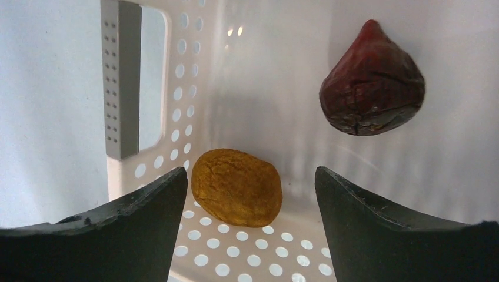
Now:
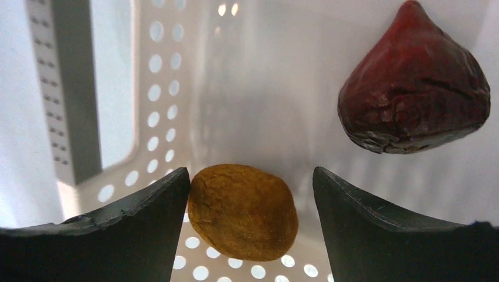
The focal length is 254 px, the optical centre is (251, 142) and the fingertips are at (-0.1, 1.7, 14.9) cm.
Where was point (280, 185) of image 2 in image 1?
[272, 171]
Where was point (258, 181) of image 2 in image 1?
[256, 169]
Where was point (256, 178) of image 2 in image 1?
[255, 166]
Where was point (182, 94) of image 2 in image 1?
[198, 97]
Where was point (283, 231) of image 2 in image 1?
[273, 208]
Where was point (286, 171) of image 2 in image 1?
[278, 159]
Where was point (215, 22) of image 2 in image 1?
[225, 41]
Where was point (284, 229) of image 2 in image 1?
[274, 206]
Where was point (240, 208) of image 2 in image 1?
[243, 192]
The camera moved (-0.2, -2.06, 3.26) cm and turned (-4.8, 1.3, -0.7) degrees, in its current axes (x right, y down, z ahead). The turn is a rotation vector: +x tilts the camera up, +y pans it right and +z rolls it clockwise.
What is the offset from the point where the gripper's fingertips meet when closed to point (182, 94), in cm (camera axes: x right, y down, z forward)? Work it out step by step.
Match in image 1: (198, 97)
Lens distortion: small
With the camera's turn undone = (198, 97) rotated by (4.8, -1.3, 0.7) degrees = (192, 74)
Parallax in y = 74 - 94 = -20 px
Pixels from centre = 74 - 142 = -68 px
Depth = (focal length · move down - pixels from centre · move ahead) / parallax = (254 · (-2.06) - (-68) · 3.26) / (-20) = (-523.24 - (-221.68)) / (-20) = -301.56 / (-20) = 15.1 cm
Right of the camera = (x - centre x) · depth / focal length = (182 - 251) · 15.1 / 254 = -4.1 cm
Down from the camera = (y - centre y) · depth / focal length = (94 - 142) · 15.1 / 254 = -2.9 cm
Offset = (right, down, depth) - fingertips = (-4.1, -2.9, 15.1) - (-0.1, 1.7, 14.9) = (-4.0, -4.6, 0.2) cm
Would the fingertips close on that exact spot? no
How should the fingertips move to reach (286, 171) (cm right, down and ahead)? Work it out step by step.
Match in image 1: (278, 159)
Lens distortion: small
With the camera's turn undone = (278, 159) rotated by (4.8, -1.3, 0.7) degrees = (272, 138)
Parallax in y = 138 - 171 = -33 px
Pixels from centre = 138 - 142 = -4 px
Depth = (focal length · move down - pixels from centre · move ahead) / parallax = (254 · (-2.06) - (-4) · 3.26) / (-33) = (-523.24 - (-13.04)) / (-33) = -510.2 / (-33) = 15.5 cm
Right of the camera = (x - centre x) · depth / focal length = (286 - 251) · 15.5 / 254 = 2.1 cm
Down from the camera = (y - centre y) · depth / focal length = (171 - 142) · 15.5 / 254 = 1.8 cm
Offset = (right, down, depth) - fingertips = (2.1, 1.8, 15.5) - (-0.1, 1.7, 14.9) = (2.2, 0.1, 0.6) cm
Would the fingertips close on that exact spot? maybe
